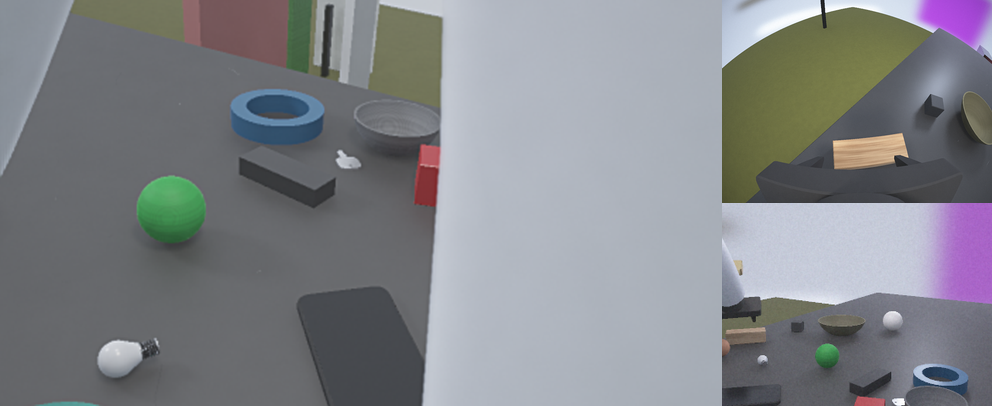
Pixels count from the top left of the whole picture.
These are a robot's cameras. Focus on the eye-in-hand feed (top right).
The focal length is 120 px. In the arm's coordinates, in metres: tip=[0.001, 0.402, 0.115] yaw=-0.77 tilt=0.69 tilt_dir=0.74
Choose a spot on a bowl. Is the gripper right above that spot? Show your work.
Bowl: pixel (977, 117)
Going straight down, the gripper lands at: (858, 162)
Offset right in the picture: about 0.348 m
Offset up in the picture: about 0.070 m
Picture right, in the arm's axes = (cos(yaw), sin(yaw)) = (cos(-0.77), sin(-0.77)) = (0.718, -0.696)
Picture up, in the arm's axes = (-sin(yaw), cos(yaw)) = (0.696, 0.718)
Move = offset right * picture right + offset up * picture up = 0.348 * (0.718, -0.696) + 0.070 * (0.696, 0.718) = (0.299, -0.192) m
New position = tip + move = (0.001, 0.402) + (0.299, -0.192) = (0.300, 0.210) m
Length of the move = sqrt(0.299^2 + (-0.192)^2) = 0.355 m
Lined up (within 0.02 m)? 0.355 >= 0.02, so no
